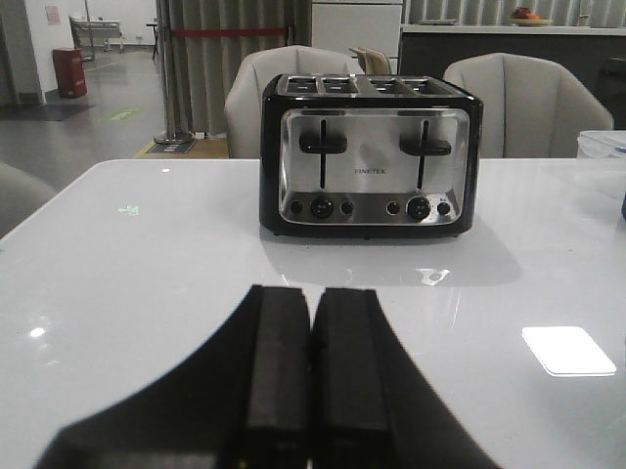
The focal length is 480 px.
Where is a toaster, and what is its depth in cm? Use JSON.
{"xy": [370, 155], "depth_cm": 54.8}
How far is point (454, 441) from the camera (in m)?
0.07
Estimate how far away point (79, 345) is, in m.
0.40
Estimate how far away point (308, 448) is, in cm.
7.1
